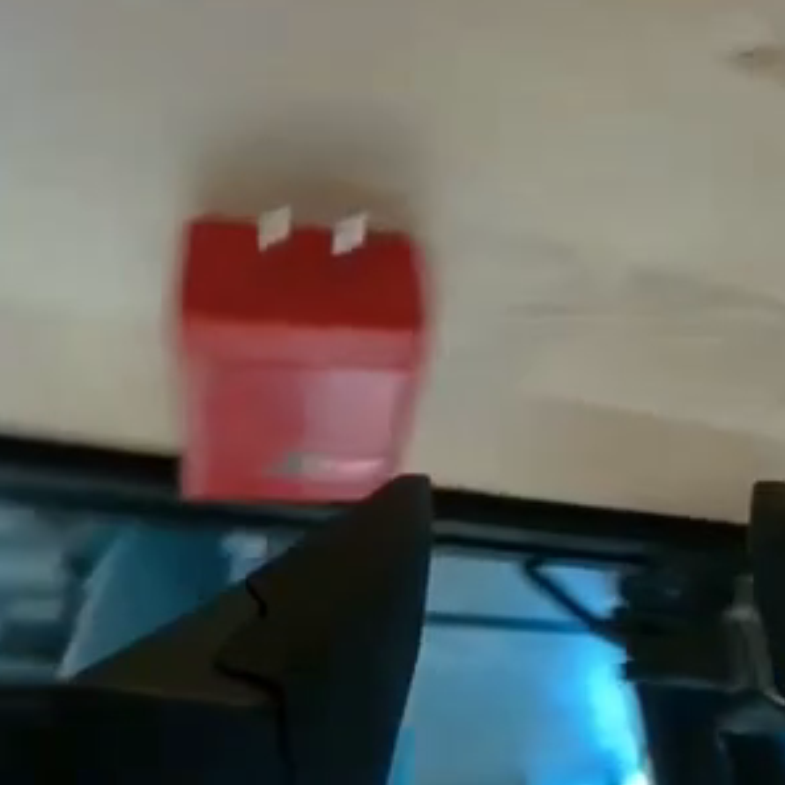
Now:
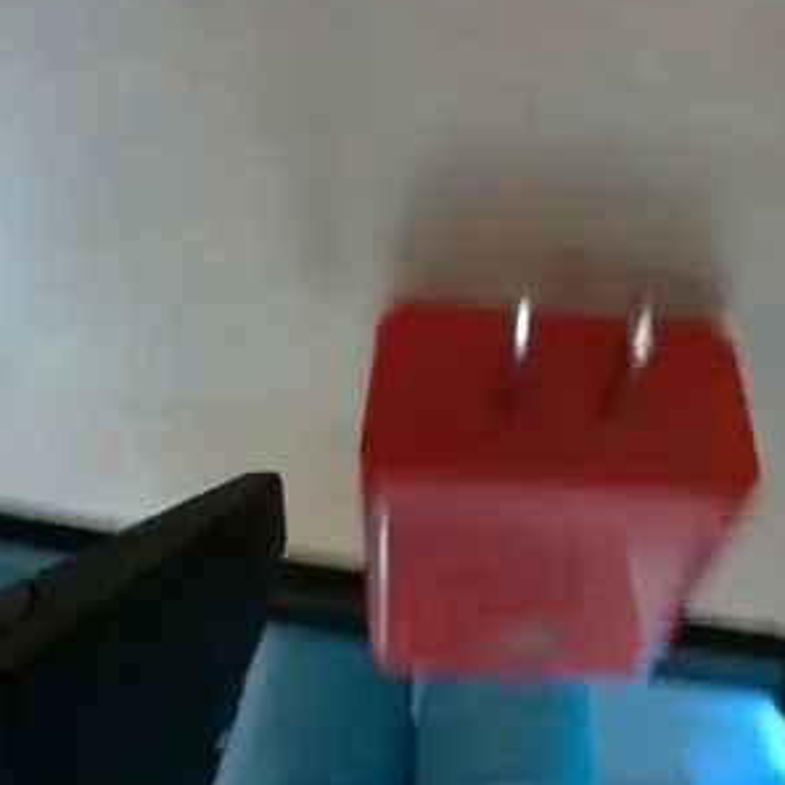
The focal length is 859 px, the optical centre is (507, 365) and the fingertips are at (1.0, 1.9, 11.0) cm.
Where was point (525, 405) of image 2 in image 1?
[283, 280]
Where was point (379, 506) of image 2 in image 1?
[193, 358]
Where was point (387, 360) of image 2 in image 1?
[186, 253]
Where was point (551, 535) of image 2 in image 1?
[305, 373]
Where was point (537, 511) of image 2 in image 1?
[296, 354]
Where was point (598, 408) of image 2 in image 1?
[331, 282]
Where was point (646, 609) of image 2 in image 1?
[379, 437]
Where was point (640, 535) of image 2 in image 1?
[363, 372]
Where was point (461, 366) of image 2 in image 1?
[239, 255]
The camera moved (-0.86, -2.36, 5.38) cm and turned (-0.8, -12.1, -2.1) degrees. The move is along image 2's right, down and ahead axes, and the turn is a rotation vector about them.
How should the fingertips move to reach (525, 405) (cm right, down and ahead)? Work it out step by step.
Match in image 1: (283, 280)
Lens distortion: small
With the camera's turn undone = (283, 280) rotated by (0.8, 12.1, 2.1) degrees = (472, 266)
Disparity in y = 266 - 405 = -139 px
Pixels from centre = 266 - 365 = -99 px
Depth = (focal length * move down - pixels from centre * move ahead) / disparity = (859 * (-2.36) - (-99) * 5.38) / (-139) = (-2027.24 - (-532.62)) / (-139) = -1494.62 / (-139) = 10.8 cm
Right of the camera = (x - centre x) * depth / focal length = (525 - 507) * 10.8 / 859 = 0.2 cm
Down from the camera = (y - centre y) * depth / focal length = (405 - 365) * 10.8 / 859 = 0.5 cm
Offset = (right, down, depth) - fingertips = (0.2, 0.5, 10.8) - (1.0, 1.9, 11.0) = (-0.8, -1.4, -0.2) cm
If I closed now, would that point be between the fingertips? maybe
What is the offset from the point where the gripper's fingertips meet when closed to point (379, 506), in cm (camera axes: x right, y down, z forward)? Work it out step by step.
Match in image 1: (193, 358)
Lens distortion: small
With the camera's turn undone = (193, 358) rotated by (0.8, 12.1, 2.1) degrees = (387, 339)
Disparity in y = 339 - 506 = -167 px
Pixels from centre = 339 - 365 = -26 px
Depth = (focal length * move down - pixels from centre * move ahead) / disparity = (859 * (-2.36) - (-26) * 5.38) / (-167) = (-2027.24 - (-139.88)) / (-167) = -1887.36 / (-167) = 11.3 cm
Right of the camera = (x - centre x) * depth / focal length = (379 - 507) * 11.3 / 859 = -1.7 cm
Down from the camera = (y - centre y) * depth / focal length = (506 - 365) * 11.3 / 859 = 1.9 cm
Offset = (right, down, depth) - fingertips = (-1.7, 1.9, 11.3) - (1.0, 1.9, 11.0) = (-2.7, 0.0, 0.3) cm
If I closed now, would that point be between the fingertips? maybe
